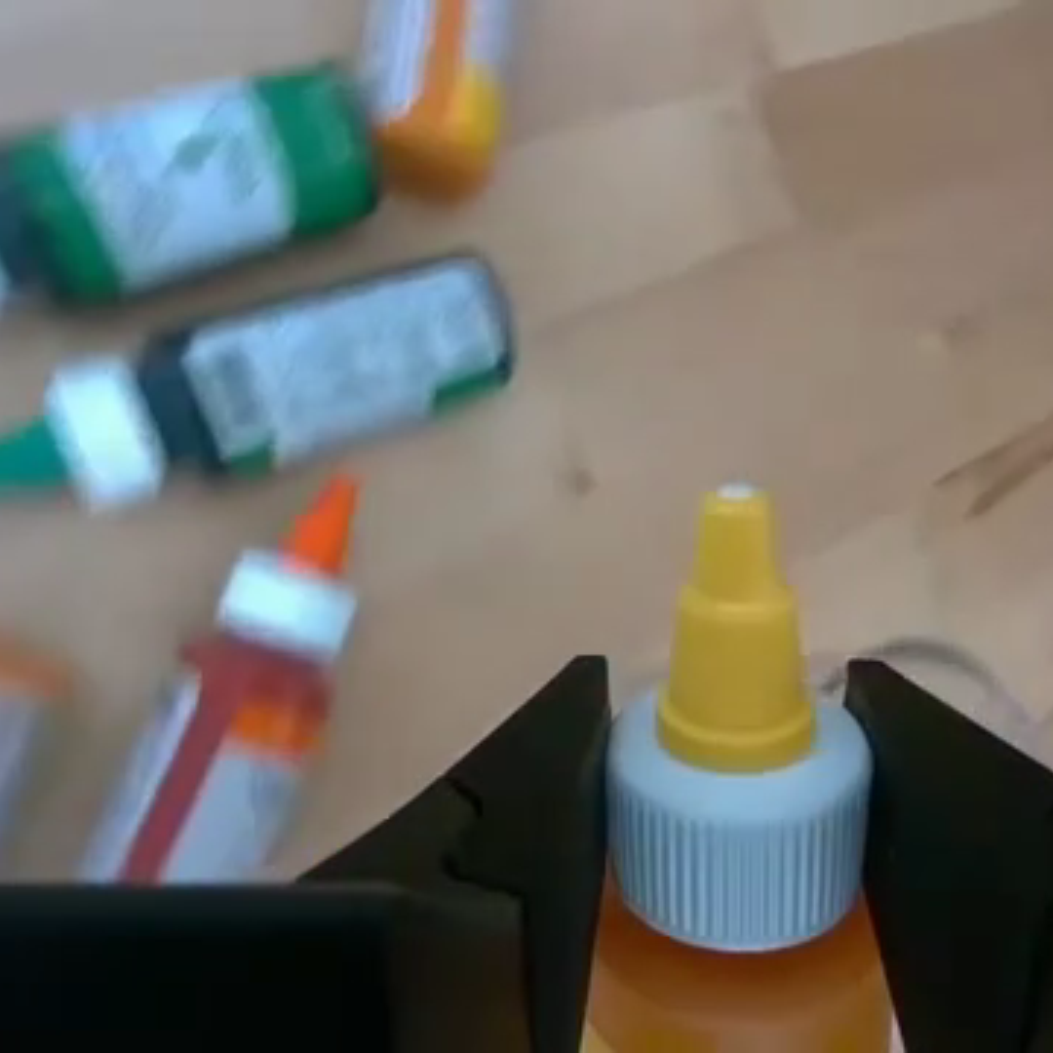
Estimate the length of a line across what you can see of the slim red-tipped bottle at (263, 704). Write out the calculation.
Real size ≈ 3.2 cm
Opposite edges: (185, 662), (319, 734)
Apparent size = √((319 − 185)² + (734 − 662)²) = 152 px
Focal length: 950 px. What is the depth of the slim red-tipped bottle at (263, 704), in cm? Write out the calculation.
Distance = focal length × real size ÷ apparent size = 950 × 3.2 ÷ 152 = 20.0 cm
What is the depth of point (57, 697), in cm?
19.4
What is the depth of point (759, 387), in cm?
29.4
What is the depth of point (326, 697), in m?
0.206
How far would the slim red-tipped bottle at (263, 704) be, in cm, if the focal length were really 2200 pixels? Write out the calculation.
Distance = focal length × real size ÷ apparent size = 2200 × 3.2 ÷ 152 = 46.3 cm
